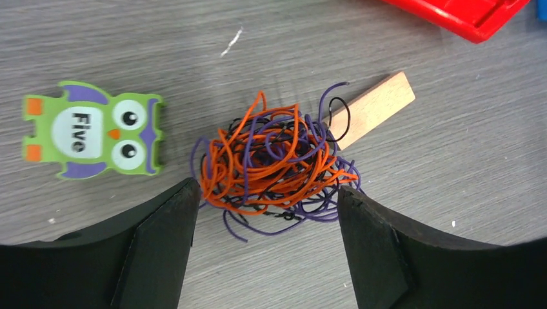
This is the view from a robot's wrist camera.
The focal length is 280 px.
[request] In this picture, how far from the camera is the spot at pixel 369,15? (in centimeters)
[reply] 21.3 cm
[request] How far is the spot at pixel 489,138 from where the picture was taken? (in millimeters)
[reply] 251 mm
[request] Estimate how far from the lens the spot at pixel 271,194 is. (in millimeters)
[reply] 159 mm
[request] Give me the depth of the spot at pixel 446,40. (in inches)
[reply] 9.2 in
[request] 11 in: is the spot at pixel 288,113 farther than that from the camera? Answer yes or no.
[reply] no
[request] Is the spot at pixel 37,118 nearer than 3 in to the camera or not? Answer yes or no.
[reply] no
